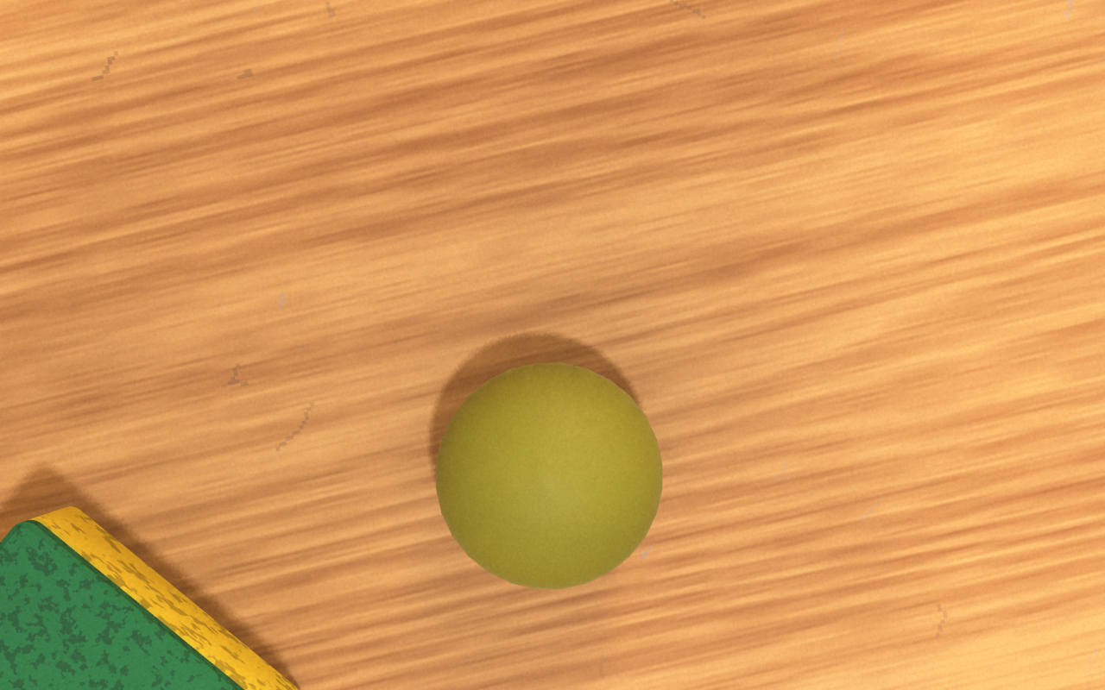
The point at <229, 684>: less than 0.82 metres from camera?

Yes.

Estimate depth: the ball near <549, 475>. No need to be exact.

0.35 metres.

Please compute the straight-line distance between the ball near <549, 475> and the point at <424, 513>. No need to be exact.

0.05 metres.

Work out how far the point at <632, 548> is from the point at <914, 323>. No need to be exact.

0.07 metres.

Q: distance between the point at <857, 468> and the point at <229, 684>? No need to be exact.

0.12 metres.

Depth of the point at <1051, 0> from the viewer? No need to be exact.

0.39 metres.

